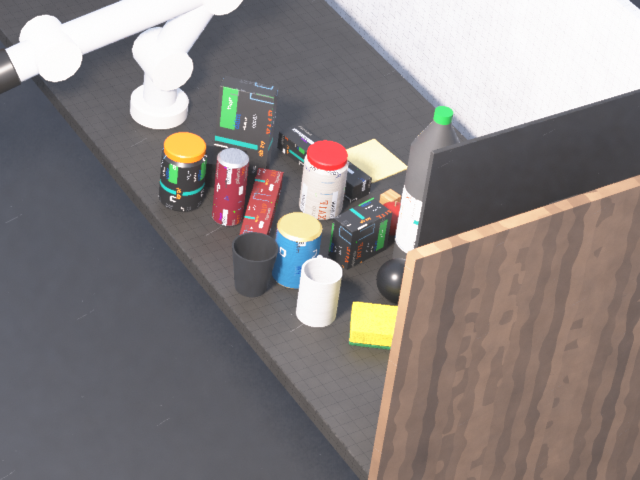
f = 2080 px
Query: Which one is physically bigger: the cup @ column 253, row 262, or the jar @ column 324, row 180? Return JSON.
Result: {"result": "jar"}
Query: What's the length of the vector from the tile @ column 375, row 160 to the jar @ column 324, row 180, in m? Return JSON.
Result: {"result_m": 0.23}
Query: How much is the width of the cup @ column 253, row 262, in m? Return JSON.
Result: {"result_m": 0.07}
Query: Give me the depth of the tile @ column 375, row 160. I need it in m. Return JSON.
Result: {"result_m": 3.74}
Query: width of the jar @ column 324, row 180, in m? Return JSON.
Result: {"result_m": 0.08}
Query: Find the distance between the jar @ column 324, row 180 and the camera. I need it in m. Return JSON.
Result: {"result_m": 3.54}
